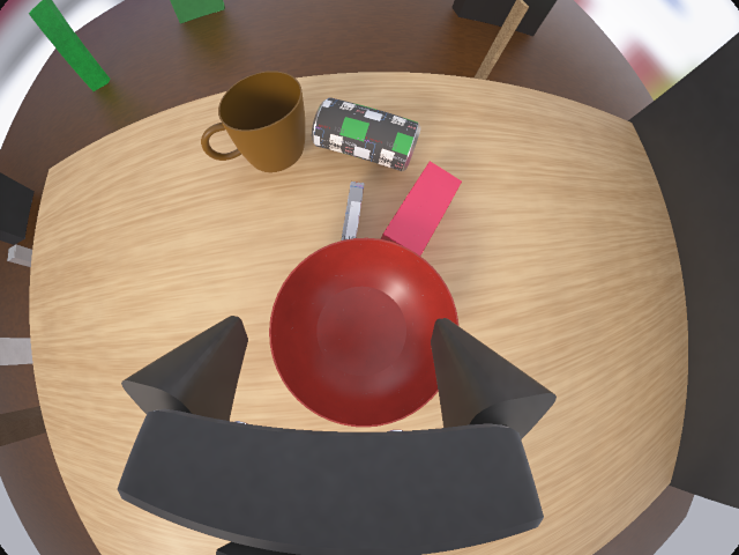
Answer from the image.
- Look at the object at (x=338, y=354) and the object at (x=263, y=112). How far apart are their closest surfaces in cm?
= 12.9
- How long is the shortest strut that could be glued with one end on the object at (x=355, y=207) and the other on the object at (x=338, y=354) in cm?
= 0.8
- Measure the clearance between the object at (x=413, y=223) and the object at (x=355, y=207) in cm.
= 2.6
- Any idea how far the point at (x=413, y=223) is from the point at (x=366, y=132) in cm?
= 11.7
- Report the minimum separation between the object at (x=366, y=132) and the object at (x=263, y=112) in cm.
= 0.9
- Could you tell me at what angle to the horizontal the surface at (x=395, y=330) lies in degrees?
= 0
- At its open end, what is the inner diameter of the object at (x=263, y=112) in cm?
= 9.0
